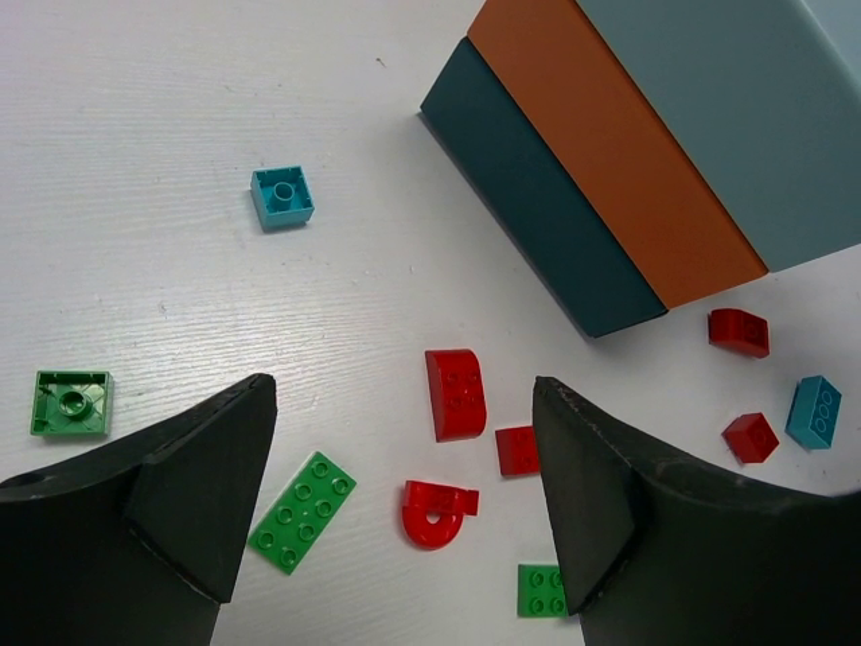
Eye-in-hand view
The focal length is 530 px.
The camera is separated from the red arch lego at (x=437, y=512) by 33.2 centimetres.
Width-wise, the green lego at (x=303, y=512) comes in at 3.2 centimetres.
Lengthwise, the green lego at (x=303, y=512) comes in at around 6.4 centimetres.
